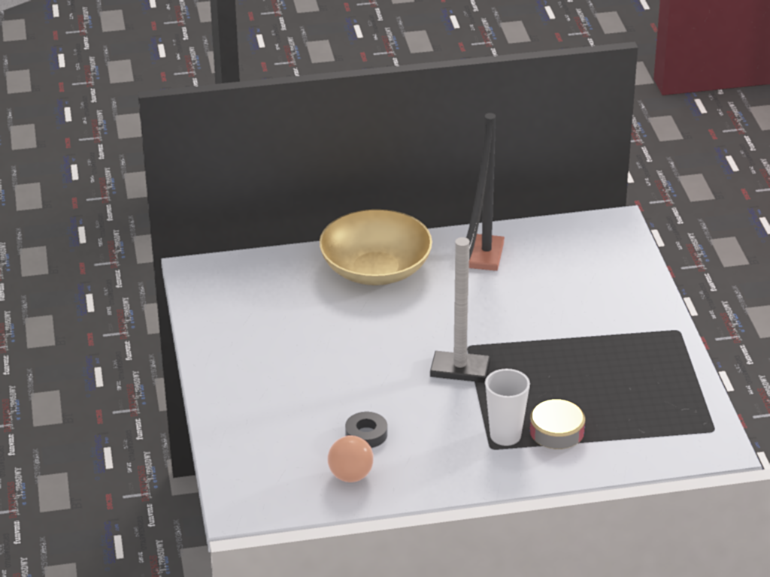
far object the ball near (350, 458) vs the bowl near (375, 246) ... The bowl.
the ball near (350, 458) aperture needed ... 0.07 m.
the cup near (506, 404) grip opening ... 0.06 m.
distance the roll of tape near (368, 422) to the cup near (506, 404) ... 0.23 m.
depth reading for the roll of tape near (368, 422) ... 3.37 m.
